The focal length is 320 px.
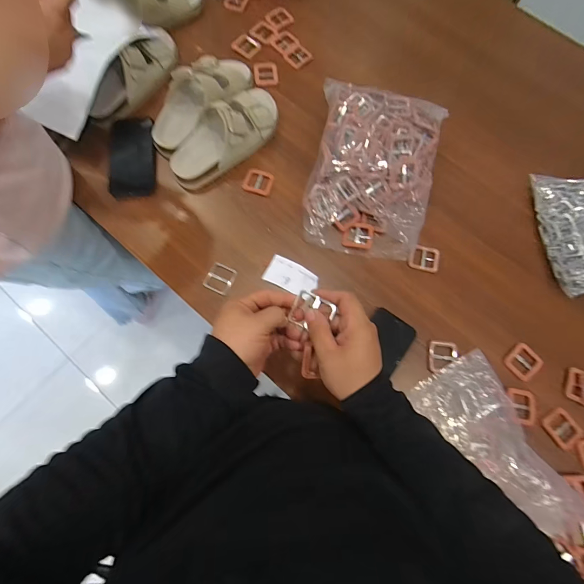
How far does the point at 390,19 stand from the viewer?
71.8 centimetres

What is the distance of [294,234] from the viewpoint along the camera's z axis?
57.0cm

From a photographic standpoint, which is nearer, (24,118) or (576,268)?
(24,118)

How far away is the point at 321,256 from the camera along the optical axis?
56.0 cm

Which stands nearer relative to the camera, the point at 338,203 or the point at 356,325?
the point at 356,325

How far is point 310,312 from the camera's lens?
353 mm

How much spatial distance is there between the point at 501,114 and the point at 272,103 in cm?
45.9

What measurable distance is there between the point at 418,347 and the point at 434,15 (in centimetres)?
73.0

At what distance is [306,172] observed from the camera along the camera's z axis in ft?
1.973

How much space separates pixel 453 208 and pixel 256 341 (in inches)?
18.93

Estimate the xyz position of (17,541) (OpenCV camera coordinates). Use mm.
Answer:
(-185, 168, 215)

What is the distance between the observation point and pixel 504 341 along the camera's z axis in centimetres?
54.4

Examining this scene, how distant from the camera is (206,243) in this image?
0.566 metres

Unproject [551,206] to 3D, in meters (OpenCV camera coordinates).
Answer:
(0.456, -0.149, 0.560)

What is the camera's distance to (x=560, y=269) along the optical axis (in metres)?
0.541

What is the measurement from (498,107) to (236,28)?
57.6 centimetres

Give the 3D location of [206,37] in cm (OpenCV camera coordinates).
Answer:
(-18.4, -55.1, 68.5)

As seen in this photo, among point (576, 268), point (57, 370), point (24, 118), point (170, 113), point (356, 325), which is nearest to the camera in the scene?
point (356, 325)

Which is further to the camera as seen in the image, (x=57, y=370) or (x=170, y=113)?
(x=57, y=370)

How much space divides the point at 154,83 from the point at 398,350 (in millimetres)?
671

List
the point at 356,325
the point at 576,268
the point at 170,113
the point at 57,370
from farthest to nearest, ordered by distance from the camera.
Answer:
the point at 57,370 > the point at 170,113 > the point at 576,268 > the point at 356,325

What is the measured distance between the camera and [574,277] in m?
0.528

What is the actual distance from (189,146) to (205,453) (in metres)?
0.507
